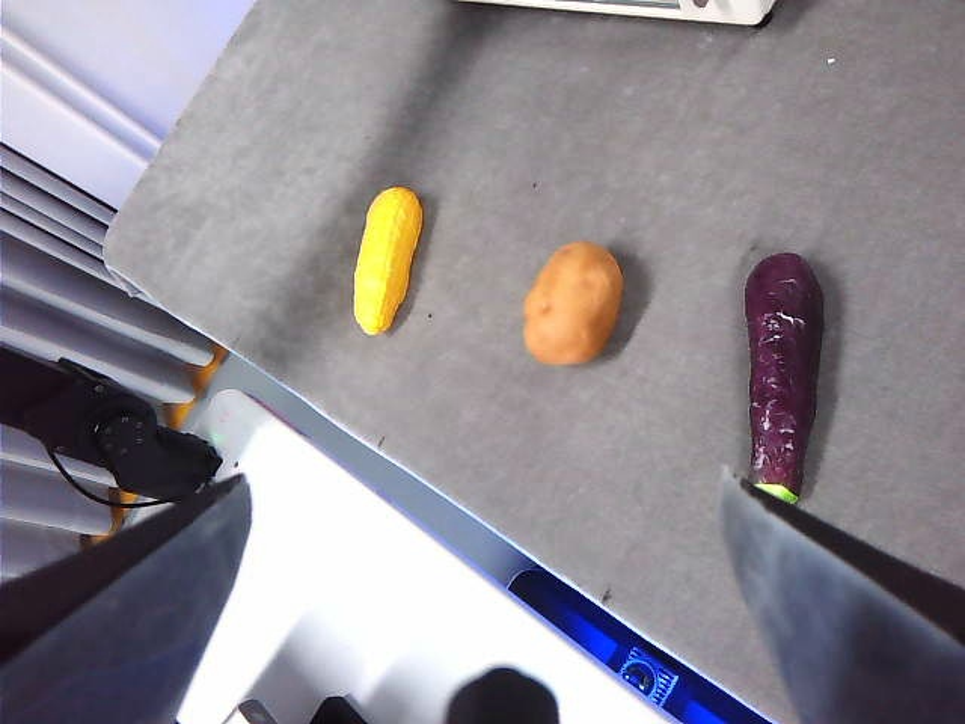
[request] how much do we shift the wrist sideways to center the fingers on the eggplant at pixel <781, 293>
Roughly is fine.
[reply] About 7 inches right, I think.
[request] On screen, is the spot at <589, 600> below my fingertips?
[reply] Yes.
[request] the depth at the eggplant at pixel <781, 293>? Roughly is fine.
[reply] 16 inches or so.
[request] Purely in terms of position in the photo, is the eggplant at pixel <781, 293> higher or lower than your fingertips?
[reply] In the photo, the eggplant at pixel <781, 293> appears higher than the fingertips.
